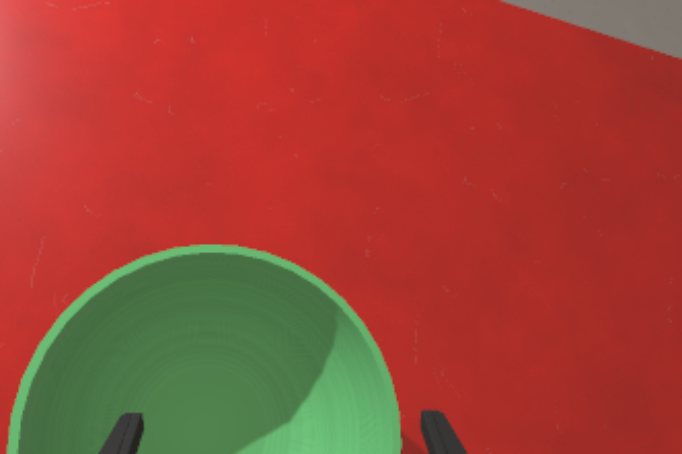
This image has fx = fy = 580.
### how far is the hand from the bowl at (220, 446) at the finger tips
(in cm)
9.5 centimetres.

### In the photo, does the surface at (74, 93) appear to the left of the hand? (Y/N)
Y.

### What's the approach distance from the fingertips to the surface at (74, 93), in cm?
15.5 centimetres.

